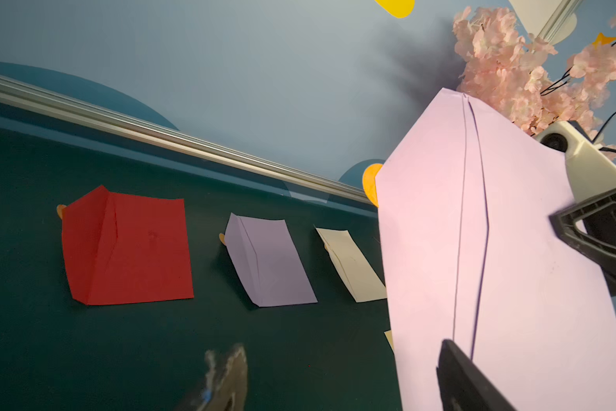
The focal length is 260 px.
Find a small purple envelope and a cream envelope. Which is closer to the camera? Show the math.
Small purple envelope: at (268, 263), depth: about 46.9 cm
Cream envelope: at (352, 265), depth: about 59.4 cm
Compare the depths: 46.9 < 59.4
Answer: small purple envelope
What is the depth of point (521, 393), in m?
0.152
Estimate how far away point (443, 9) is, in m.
0.634
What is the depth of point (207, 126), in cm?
56.7
